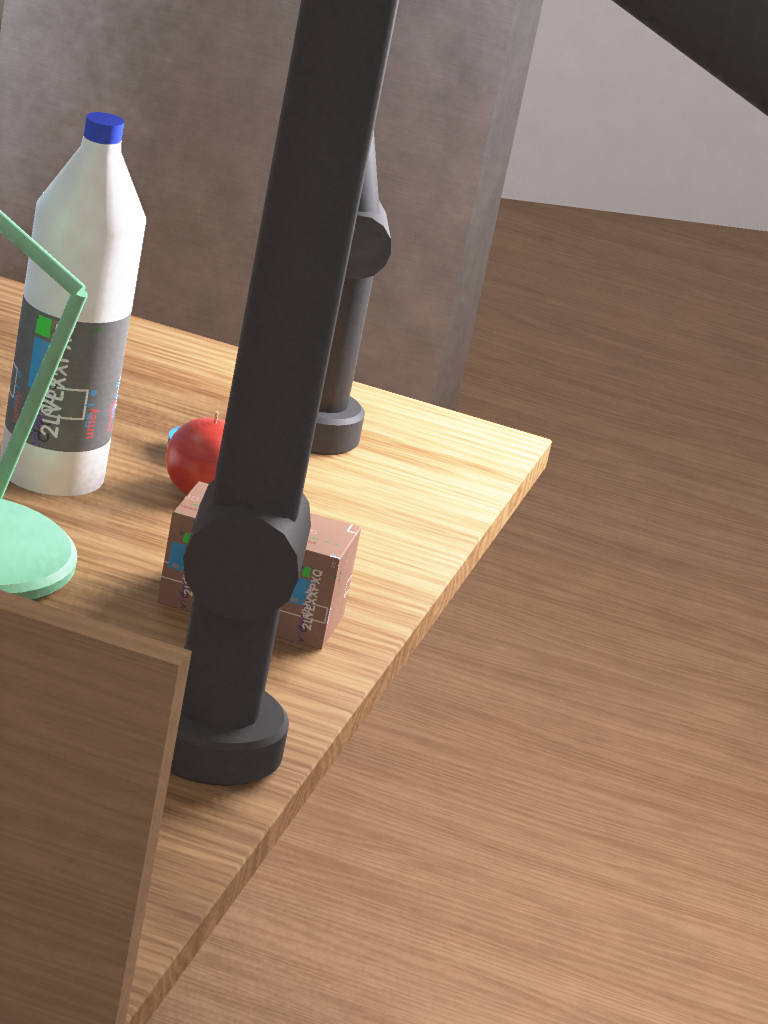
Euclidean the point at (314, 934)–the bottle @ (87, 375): 0.85 m.
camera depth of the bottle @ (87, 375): 2.42 m.
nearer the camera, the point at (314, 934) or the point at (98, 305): The point at (98, 305).
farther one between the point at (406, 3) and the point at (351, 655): The point at (406, 3).
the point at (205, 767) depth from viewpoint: 2.09 m.
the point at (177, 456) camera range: 2.48 m.
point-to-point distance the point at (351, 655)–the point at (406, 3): 1.79 m.
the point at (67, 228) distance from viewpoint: 2.36 m.
